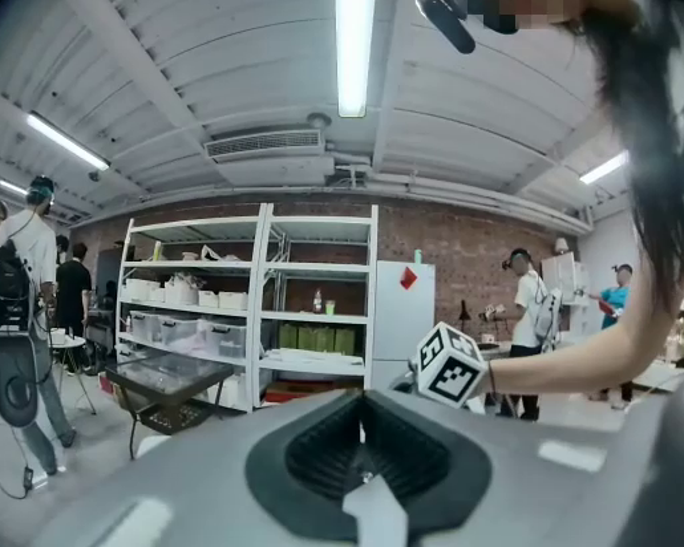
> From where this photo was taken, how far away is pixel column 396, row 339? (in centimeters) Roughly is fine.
159 cm.
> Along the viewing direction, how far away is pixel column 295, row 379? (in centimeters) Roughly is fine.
204 cm.
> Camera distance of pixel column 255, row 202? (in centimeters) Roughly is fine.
256 cm.
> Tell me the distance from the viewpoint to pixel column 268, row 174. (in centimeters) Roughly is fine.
223 cm.
